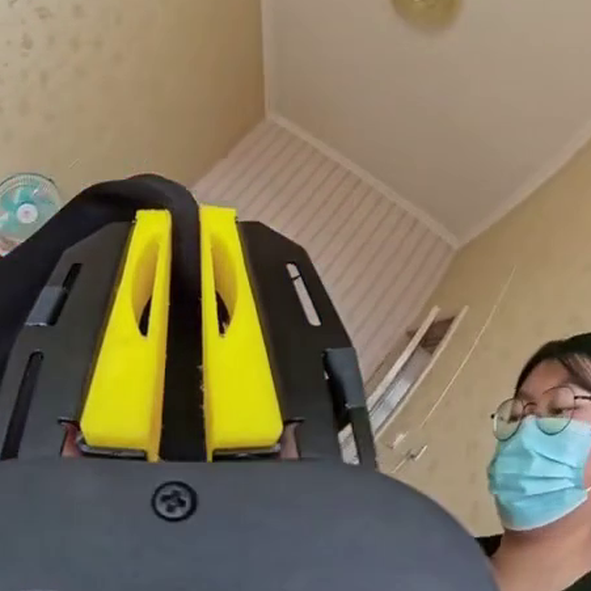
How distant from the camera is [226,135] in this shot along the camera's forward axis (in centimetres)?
313.4

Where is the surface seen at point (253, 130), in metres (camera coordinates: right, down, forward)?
(-0.377, -1.670, 3.524)

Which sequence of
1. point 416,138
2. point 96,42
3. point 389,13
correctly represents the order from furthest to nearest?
1. point 416,138
2. point 389,13
3. point 96,42

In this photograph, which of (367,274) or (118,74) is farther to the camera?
(367,274)

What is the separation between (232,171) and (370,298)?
1741 mm

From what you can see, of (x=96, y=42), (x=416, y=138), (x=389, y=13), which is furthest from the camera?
(x=416, y=138)

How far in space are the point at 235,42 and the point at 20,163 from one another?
1861mm

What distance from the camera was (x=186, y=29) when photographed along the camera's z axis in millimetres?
1868

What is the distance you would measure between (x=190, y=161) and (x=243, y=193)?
610mm

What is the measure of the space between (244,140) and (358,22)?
1.693 metres

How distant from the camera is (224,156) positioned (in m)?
3.376

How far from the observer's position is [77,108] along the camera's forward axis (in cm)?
158.2

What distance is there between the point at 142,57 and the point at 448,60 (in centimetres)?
198.1

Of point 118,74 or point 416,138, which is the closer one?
point 118,74

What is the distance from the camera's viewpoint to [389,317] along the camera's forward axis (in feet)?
10.819

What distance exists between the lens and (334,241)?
3.375 m

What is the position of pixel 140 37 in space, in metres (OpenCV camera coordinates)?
(-0.810, -1.443, 1.607)

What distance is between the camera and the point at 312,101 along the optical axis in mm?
3117

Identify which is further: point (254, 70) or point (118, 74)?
point (254, 70)

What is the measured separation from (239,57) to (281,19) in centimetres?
47.8

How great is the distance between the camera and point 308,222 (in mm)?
3383

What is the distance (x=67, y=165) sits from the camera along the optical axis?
5.901 ft

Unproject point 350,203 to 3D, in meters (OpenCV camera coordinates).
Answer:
(0.543, -0.843, 3.487)
